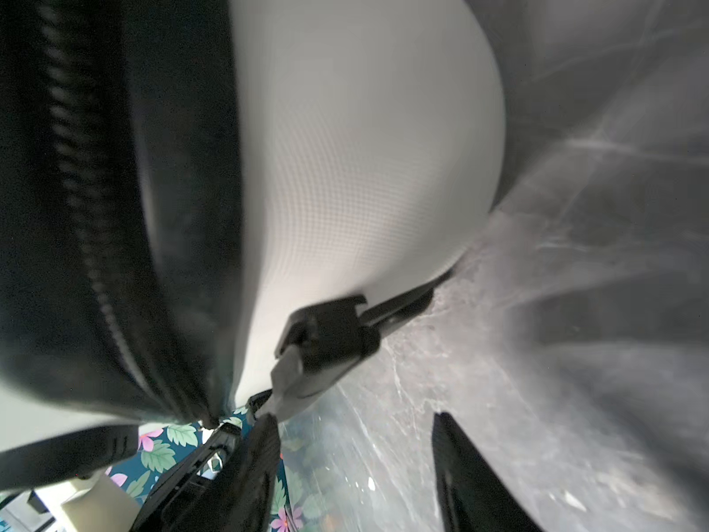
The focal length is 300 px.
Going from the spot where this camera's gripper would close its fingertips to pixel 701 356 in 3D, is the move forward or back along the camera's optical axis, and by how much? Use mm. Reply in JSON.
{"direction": "back", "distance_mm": 29}

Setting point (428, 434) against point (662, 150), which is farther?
point (428, 434)

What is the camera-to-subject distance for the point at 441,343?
142 mm

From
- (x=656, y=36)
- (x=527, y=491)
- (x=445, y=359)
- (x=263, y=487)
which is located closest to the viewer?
(x=656, y=36)

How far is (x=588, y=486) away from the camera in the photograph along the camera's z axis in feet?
0.302

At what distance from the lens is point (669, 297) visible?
70 mm

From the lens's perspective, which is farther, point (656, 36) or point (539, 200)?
point (539, 200)

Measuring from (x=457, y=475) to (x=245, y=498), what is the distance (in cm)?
5.4

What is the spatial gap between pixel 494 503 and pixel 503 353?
54mm

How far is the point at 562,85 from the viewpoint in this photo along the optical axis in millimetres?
82

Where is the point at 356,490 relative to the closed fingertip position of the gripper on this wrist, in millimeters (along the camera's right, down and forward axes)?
(4, 137, 172)

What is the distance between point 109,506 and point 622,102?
1.187ft

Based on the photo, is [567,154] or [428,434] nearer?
[567,154]

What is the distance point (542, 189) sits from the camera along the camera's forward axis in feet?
0.300

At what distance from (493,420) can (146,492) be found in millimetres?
786

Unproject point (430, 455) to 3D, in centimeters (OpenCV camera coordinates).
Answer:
(4.0, 9.4, 16.2)

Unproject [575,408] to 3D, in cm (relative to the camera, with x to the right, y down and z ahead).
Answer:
(6.7, 4.0, 9.2)

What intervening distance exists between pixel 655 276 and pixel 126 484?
0.858 meters

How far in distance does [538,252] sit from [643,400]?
0.043 m

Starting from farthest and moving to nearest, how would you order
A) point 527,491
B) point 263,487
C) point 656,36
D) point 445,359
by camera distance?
1. point 445,359
2. point 527,491
3. point 263,487
4. point 656,36

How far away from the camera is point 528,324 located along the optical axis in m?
0.102

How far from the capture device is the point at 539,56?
8.6 cm

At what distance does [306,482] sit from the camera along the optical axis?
0.450 metres

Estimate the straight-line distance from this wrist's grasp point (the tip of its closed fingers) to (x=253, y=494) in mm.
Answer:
31

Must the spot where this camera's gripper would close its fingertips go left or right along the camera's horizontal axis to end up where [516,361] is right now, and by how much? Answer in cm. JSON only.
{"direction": "right", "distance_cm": 6.0}

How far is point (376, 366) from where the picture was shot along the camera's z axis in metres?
0.203

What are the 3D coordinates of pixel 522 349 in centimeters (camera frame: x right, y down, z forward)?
(5.8, 2.7, 10.5)
